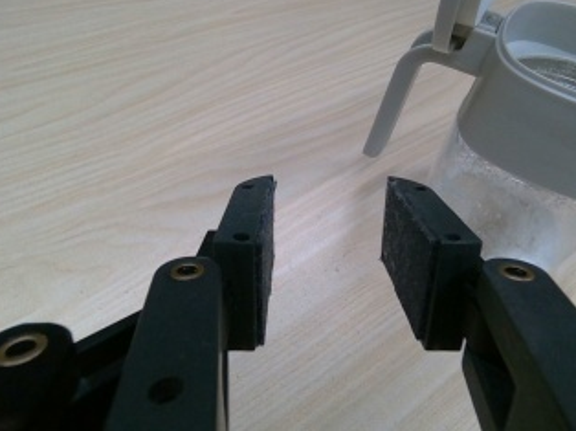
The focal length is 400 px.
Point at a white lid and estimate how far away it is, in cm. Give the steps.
Position in the image: (470, 11)
Endpoints: (437, 14), (476, 23)
Size in pixels = √((476 − 437)² + (23 − 14)²) = 40 px
True size ≈ 1.4 cm
Distance = focal length × true size / size in pixels = 400 × 1.4 / 40 = 14.0 cm
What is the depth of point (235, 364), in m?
0.16
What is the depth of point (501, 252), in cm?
17.8
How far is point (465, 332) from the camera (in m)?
0.08
